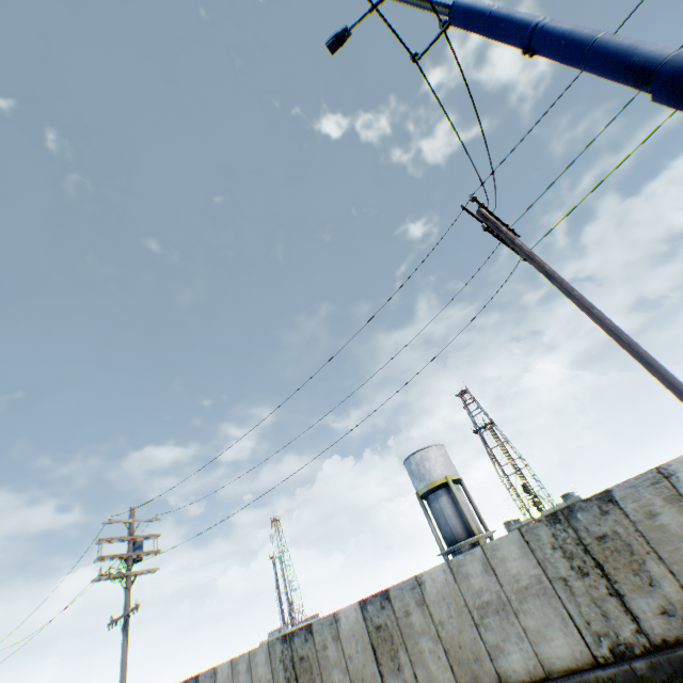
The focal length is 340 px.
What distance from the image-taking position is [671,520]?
783 cm

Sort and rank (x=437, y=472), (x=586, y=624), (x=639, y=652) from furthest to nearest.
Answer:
(x=437, y=472) > (x=586, y=624) > (x=639, y=652)

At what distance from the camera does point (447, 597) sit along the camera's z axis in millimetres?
10133

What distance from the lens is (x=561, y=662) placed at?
323 inches

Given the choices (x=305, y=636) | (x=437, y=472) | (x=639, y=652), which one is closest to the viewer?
(x=639, y=652)

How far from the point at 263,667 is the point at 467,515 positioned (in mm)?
18678

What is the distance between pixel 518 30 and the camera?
3051 mm

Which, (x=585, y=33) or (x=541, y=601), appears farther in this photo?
(x=541, y=601)

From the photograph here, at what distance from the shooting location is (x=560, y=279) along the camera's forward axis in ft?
22.5

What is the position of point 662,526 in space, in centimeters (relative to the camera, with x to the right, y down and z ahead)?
(741, 428, 789)

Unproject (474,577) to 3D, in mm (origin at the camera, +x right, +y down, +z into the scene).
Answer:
(3839, 6830, 9867)

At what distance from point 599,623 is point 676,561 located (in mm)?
2256

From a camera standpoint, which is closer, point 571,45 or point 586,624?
point 571,45

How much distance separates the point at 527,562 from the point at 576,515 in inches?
72.2

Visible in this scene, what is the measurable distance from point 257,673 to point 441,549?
18051 mm

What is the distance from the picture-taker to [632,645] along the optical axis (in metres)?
7.59

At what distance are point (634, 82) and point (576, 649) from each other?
11.3 metres

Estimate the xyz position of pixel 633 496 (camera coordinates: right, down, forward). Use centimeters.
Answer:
(714, 380, 835)

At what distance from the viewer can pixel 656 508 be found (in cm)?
804

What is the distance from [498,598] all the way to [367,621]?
15.0 feet

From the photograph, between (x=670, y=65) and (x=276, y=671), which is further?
(x=276, y=671)

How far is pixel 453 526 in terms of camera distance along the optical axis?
27.0 meters

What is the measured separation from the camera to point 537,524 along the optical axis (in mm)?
9352
